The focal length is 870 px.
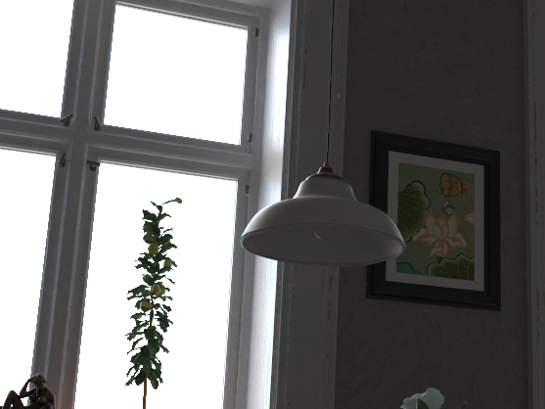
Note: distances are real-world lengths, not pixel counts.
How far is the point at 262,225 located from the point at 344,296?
1150 millimetres

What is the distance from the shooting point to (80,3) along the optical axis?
3442 mm

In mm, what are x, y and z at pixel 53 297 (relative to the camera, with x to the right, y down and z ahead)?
(-758, 328, 3093)

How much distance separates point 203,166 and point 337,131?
586mm

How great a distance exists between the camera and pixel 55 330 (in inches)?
120

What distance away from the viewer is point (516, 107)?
3339mm

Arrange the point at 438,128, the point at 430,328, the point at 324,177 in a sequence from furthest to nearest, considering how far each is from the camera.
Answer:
the point at 438,128 → the point at 430,328 → the point at 324,177

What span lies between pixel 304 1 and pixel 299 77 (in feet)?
0.98

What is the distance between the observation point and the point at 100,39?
342 cm

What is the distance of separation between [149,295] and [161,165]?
56 cm

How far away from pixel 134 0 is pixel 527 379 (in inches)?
81.9

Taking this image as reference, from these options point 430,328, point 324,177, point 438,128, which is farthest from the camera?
point 438,128

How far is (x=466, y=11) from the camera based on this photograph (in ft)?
11.2

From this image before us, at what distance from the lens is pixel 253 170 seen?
11.1ft

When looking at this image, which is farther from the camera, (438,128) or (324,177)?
(438,128)

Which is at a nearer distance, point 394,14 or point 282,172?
point 282,172

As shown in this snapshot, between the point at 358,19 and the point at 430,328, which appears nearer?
the point at 430,328

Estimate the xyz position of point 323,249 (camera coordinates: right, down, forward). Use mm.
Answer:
(127, 111, 2155)

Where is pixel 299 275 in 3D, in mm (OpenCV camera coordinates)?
(92, 238, 2907)

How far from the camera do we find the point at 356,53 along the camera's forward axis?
3225 millimetres

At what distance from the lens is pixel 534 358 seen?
3029 millimetres

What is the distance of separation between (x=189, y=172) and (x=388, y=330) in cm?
99

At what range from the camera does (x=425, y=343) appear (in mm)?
2978
